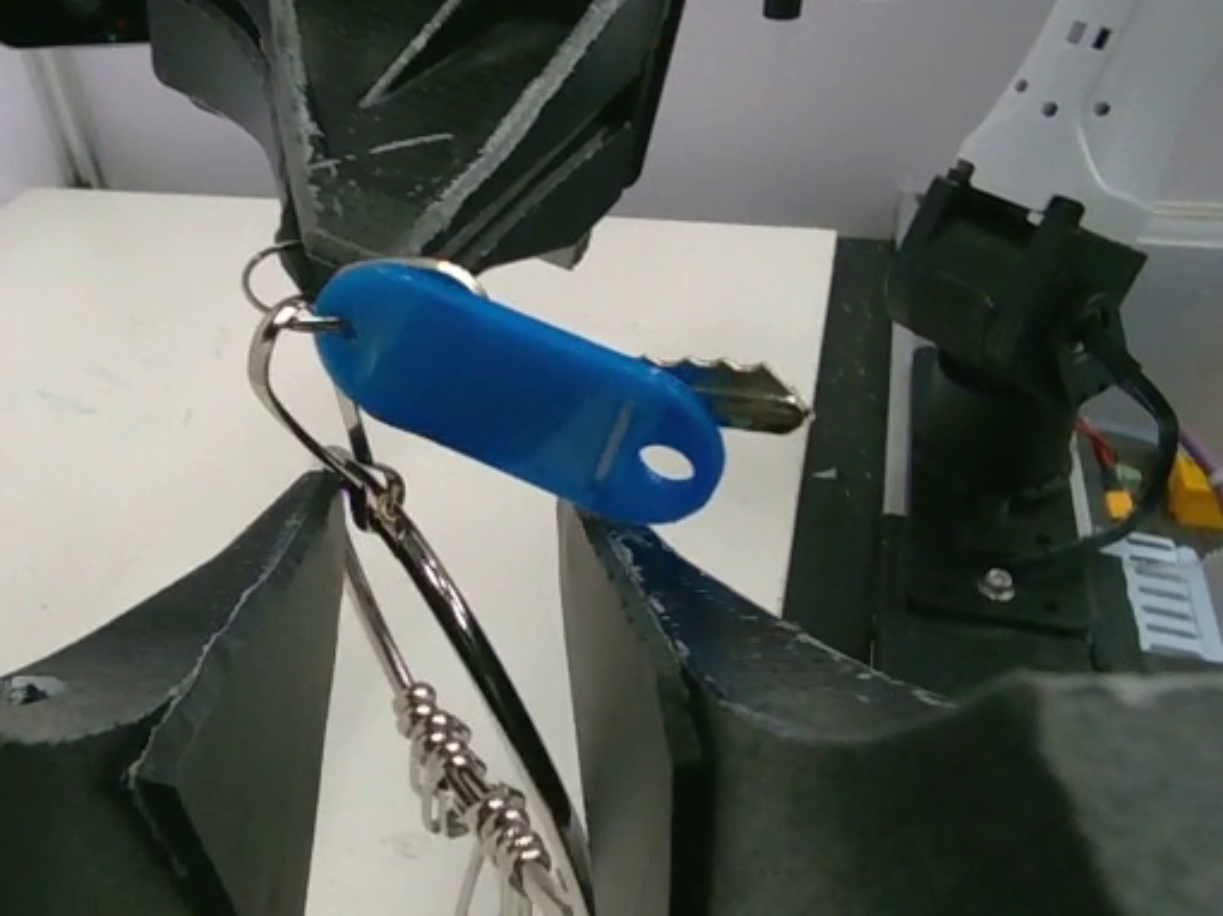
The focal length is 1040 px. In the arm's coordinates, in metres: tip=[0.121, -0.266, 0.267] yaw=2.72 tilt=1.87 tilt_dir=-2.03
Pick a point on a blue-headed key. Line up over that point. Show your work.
Blue-headed key: pixel (564, 411)
Going straight down, the gripper lands at: (458, 497)
Offset right in the image ≈ 0.015 m
Offset up in the image ≈ -0.021 m (measured parallel to the ground, though from here the point appears above the landing spot)
Image right, in the arm's axes = (cos(yaw), sin(yaw)) = (cos(2.72), sin(2.72)) = (-0.912, 0.409)
Image up, in the arm's axes = (-sin(yaw), cos(yaw)) = (-0.409, -0.912)
Move = offset right × image right + offset up × image up = 0.015 × (-0.912, 0.409) + (-0.021) × (-0.409, -0.912) = (-0.005, 0.025) m
Goal = tip + move = (0.121, -0.266) + (-0.005, 0.025) = (0.116, -0.241) m
Distance to move = √((-0.005)² + 0.025²) = 0.025 m
Lined up to begin with (within 0.02 m)? 0.025 ≥ 0.02, so no
